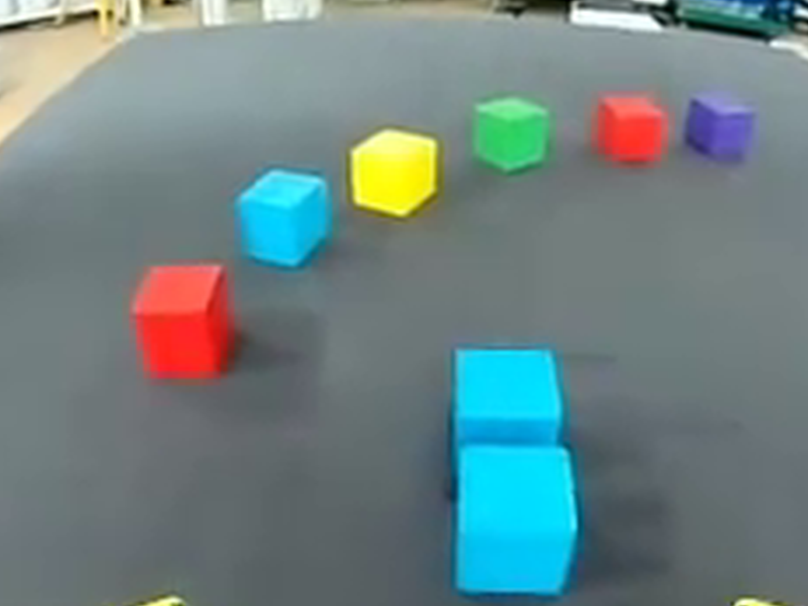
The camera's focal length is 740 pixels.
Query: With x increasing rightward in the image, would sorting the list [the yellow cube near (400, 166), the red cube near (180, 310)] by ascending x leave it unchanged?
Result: No
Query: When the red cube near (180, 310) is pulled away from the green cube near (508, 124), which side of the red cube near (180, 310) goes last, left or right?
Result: Right
